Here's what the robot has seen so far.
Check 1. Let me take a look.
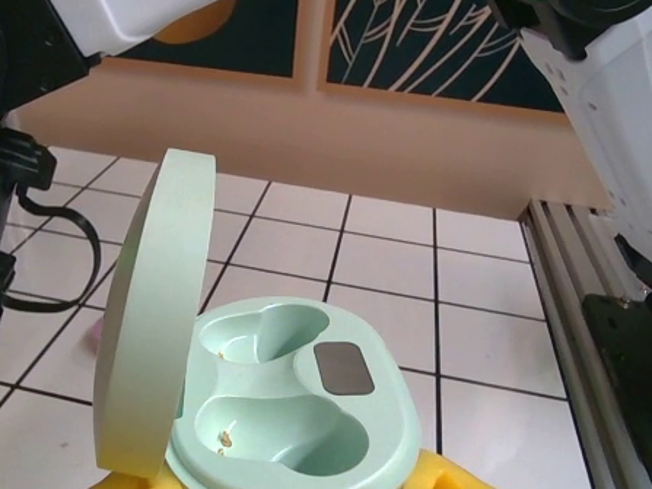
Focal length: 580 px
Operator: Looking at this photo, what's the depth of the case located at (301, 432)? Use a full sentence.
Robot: From the viewpoint of this photo, the case located at (301, 432) is 89 millimetres away.
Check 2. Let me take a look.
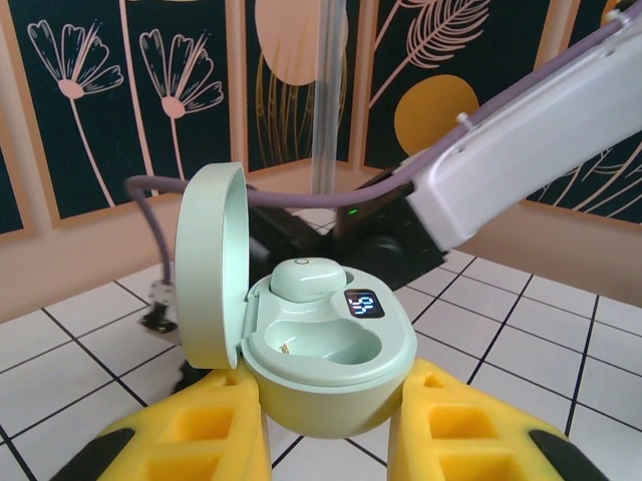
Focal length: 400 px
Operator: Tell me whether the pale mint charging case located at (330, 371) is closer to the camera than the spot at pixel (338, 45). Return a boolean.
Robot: true
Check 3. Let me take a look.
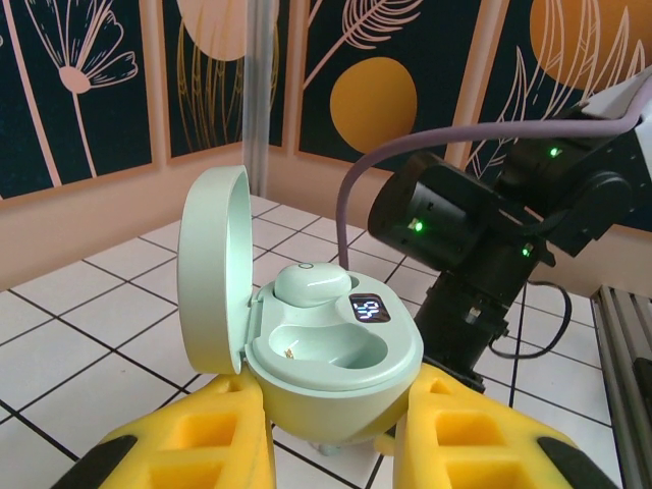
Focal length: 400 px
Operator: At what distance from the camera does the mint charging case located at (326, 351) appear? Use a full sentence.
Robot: The distance between the lens and the mint charging case located at (326, 351) is 91 millimetres.
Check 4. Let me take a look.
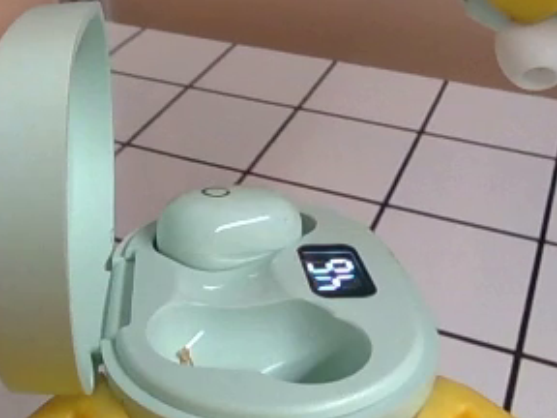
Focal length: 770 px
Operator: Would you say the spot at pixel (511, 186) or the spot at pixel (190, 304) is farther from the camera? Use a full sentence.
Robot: Between the spot at pixel (511, 186) and the spot at pixel (190, 304), the one lying at greater depth is the spot at pixel (511, 186).
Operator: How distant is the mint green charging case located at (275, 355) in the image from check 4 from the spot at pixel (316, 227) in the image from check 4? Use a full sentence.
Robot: Measured in 3D, the distance from the spot at pixel (316, 227) in the image from check 4 to the mint green charging case located at (275, 355) in the image from check 4 is 27 millimetres.
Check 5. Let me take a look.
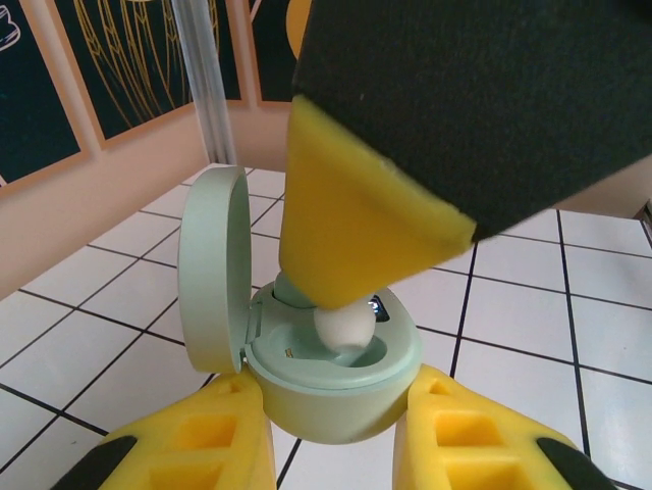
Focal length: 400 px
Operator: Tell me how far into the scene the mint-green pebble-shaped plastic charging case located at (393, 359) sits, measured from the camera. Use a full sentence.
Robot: The distance between the camera and the mint-green pebble-shaped plastic charging case located at (393, 359) comes out to 80 millimetres.
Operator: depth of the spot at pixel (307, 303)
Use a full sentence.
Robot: The distance between the lens and the spot at pixel (307, 303) is 99 millimetres.
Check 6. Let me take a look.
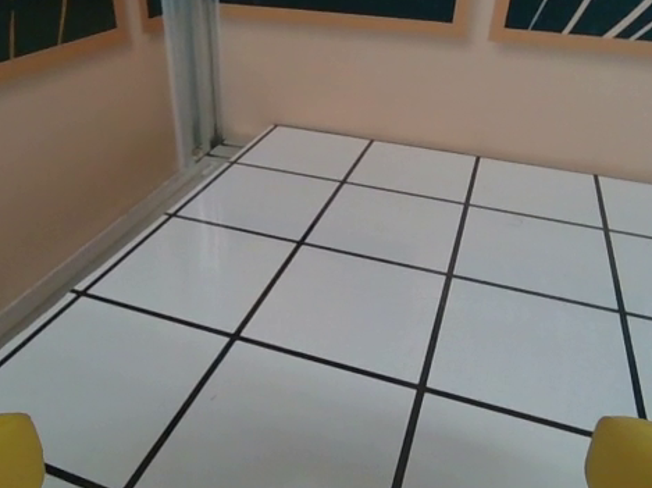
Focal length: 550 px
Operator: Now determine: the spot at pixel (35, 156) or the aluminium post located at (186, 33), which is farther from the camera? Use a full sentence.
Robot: Comparing how far the spot at pixel (35, 156) and the aluminium post located at (186, 33) are from the camera, the farther is the aluminium post located at (186, 33).
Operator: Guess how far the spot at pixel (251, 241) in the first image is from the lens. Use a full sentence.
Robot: Measured from the camera, the spot at pixel (251, 241) in the first image is 591 millimetres away.
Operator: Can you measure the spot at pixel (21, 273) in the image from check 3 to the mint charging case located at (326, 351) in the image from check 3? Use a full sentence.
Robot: The direct distance between the spot at pixel (21, 273) in the image from check 3 and the mint charging case located at (326, 351) in the image from check 3 works out to 601 millimetres.
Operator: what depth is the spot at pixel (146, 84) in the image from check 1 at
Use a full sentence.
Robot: In camera coordinates, the spot at pixel (146, 84) in the image from check 1 has a depth of 741 millimetres.
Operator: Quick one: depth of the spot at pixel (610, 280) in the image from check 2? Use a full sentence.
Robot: In camera coordinates, the spot at pixel (610, 280) in the image from check 2 has a depth of 684 millimetres.
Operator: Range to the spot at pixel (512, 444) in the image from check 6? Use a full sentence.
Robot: The depth of the spot at pixel (512, 444) in the image from check 6 is 242 millimetres.
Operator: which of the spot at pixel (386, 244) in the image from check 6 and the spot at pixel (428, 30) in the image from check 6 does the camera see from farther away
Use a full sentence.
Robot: When the spot at pixel (386, 244) in the image from check 6 and the spot at pixel (428, 30) in the image from check 6 are compared by camera distance, the farther is the spot at pixel (428, 30) in the image from check 6.
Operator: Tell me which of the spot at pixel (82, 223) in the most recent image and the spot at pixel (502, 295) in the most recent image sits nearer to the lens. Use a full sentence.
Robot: Of the spot at pixel (502, 295) in the most recent image and the spot at pixel (82, 223) in the most recent image, the one nearer the lens is the spot at pixel (502, 295) in the most recent image.
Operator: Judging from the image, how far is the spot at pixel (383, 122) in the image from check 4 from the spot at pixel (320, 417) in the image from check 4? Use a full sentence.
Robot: As the crow flies, the spot at pixel (383, 122) in the image from check 4 to the spot at pixel (320, 417) in the image from check 4 is 533 millimetres.
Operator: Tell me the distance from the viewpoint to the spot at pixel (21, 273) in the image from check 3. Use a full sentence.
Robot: The distance between the camera and the spot at pixel (21, 273) in the image from check 3 comes out to 534 millimetres.
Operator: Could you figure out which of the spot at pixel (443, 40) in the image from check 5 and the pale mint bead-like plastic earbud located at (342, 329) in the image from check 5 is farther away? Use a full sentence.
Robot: Given the spot at pixel (443, 40) in the image from check 5 and the pale mint bead-like plastic earbud located at (342, 329) in the image from check 5, the farther one from the lens is the pale mint bead-like plastic earbud located at (342, 329) in the image from check 5.
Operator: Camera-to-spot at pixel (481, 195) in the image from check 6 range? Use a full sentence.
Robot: The spot at pixel (481, 195) in the image from check 6 lies at roughly 443 millimetres from the camera.
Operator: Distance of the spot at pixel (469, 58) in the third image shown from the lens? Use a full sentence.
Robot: The distance from the camera to the spot at pixel (469, 58) in the third image shown is 673 millimetres.
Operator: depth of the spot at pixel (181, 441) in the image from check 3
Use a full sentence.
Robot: The spot at pixel (181, 441) in the image from check 3 is at a depth of 68 millimetres.
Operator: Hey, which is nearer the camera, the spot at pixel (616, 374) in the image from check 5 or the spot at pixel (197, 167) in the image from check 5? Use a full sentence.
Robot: Between the spot at pixel (616, 374) in the image from check 5 and the spot at pixel (197, 167) in the image from check 5, the one closer to the camera is the spot at pixel (616, 374) in the image from check 5.
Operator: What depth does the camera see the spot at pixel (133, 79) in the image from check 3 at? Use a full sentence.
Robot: The distance from the camera to the spot at pixel (133, 79) in the image from check 3 is 600 millimetres.
